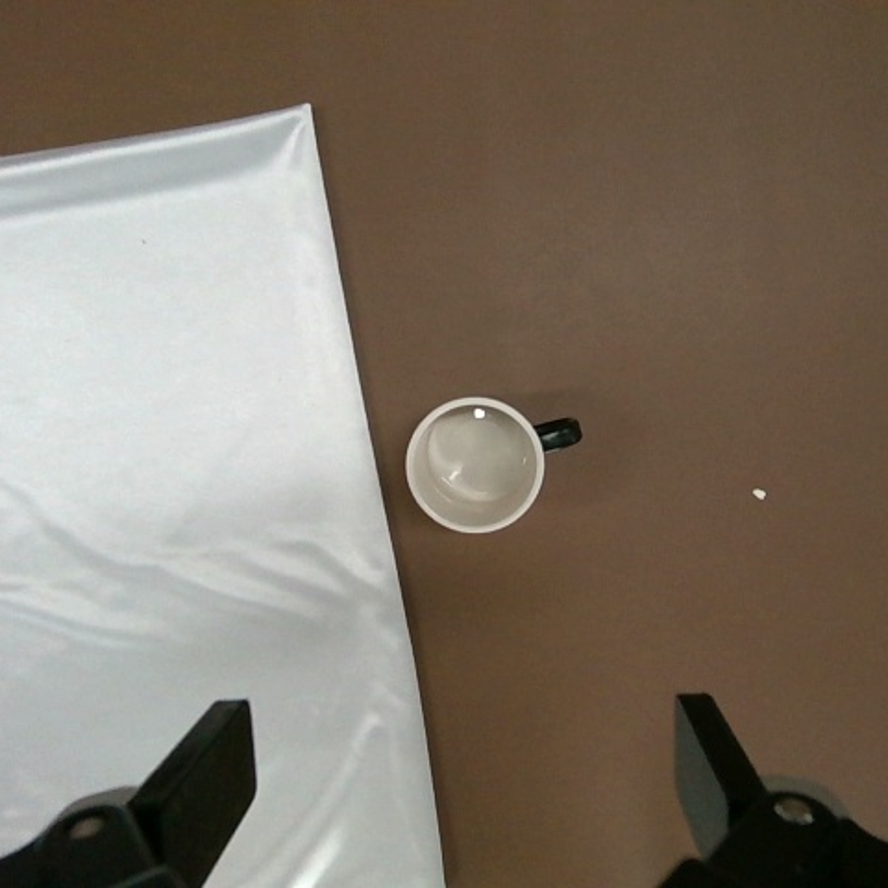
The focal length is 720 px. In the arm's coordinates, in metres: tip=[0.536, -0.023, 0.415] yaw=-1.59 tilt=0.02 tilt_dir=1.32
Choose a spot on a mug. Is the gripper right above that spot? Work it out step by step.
Mug: pixel (474, 454)
Spot straight below the gripper: (506, 464)
Gap right in the picture: about -0.025 m
Gap up in the picture: about 0.009 m
Picture right, in the arm's axes = (cos(yaw), sin(yaw)) = (cos(-1.59), sin(-1.59)) = (-0.019, -1.000)
Picture up, in the arm's axes = (-sin(yaw), cos(yaw)) = (1.000, -0.019)
Move = gap right * picture right + gap up * picture up = -0.025 * (-0.019, -1.000) + 0.009 * (1.000, -0.019) = (0.009, 0.025) m
New position = tip + move = (0.536, -0.023) + (0.009, 0.025) = (0.545, 0.002) m
Length of the move = sqrt(0.009^2 + 0.025^2) = 0.027 m
Lined up (within 0.02 m)? 0.027 >= 0.02, so no
